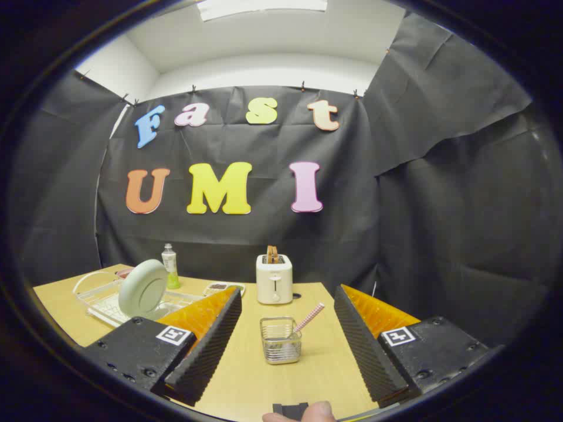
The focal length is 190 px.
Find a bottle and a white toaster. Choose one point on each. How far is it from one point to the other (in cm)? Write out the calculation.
Bottle: at (168, 255), depth ~ 63.6 cm
White toaster: at (272, 273), depth ~ 59.1 cm
Gap across the image ~ 44.6 cm
Depth gap = 63.6 - 59.1 = 4.5 cm
Total distance = sqrt(gap across the image**2 + depth gap**2) = sqrt(44.6**2 + 4.5**2) = 44.8 cm
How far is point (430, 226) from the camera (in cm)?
59.9
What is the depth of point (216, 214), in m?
0.92
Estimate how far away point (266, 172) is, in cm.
98.0
